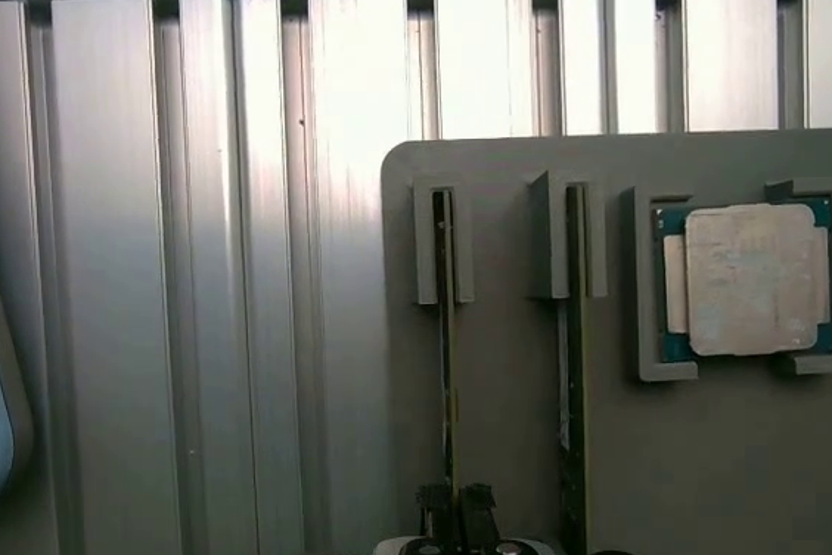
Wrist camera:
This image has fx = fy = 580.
Operator: Down or up in the picture: which way must the grey holder at [711, 452] go to end up at the square silver processor chip?
Robot: up
Operator: With an aperture of 2 centimeters, is the gripper wide enough for the square silver processor chip?
Robot: no
